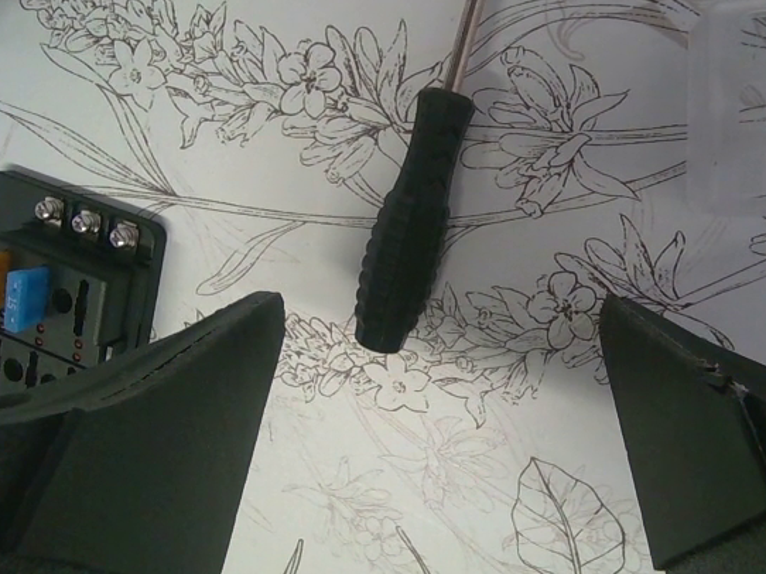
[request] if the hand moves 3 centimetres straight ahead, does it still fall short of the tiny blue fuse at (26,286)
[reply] no
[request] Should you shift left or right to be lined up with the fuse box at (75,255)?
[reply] left
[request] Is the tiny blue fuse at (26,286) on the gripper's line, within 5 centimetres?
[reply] no
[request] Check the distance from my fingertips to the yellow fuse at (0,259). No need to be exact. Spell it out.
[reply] fourteen centimetres
